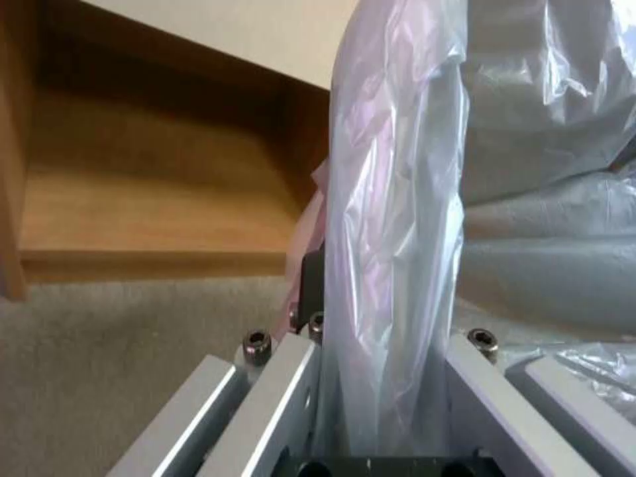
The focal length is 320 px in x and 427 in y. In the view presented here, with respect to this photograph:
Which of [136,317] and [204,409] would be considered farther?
[136,317]

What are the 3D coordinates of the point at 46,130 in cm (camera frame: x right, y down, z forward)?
(-33.4, -10.0, 39.6)

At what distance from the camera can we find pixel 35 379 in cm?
33.5

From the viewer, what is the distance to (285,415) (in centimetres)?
7.5

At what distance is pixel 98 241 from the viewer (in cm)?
36.3

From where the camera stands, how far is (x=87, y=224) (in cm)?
36.5

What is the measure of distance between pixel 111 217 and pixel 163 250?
0.213ft

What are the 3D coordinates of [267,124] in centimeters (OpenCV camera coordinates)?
(-9.9, -16.7, 63.2)

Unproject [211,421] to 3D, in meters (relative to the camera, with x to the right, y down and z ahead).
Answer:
(-0.025, 0.032, 0.076)

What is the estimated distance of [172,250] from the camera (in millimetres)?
404

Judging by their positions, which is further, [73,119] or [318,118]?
[318,118]

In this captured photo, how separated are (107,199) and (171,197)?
75 mm

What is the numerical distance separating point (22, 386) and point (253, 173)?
0.350 meters

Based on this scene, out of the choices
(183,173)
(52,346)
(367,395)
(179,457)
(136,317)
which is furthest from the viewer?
(183,173)

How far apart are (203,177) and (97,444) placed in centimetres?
28.2

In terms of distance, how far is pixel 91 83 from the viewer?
466mm

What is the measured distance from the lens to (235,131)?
0.575 metres

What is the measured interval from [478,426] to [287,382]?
4.6 centimetres

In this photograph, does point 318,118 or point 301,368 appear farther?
point 318,118

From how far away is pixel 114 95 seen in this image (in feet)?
1.560

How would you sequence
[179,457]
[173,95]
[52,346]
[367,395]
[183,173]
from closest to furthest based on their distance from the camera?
[179,457] → [367,395] → [52,346] → [183,173] → [173,95]

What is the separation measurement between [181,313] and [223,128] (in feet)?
0.831

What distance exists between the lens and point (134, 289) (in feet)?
1.398
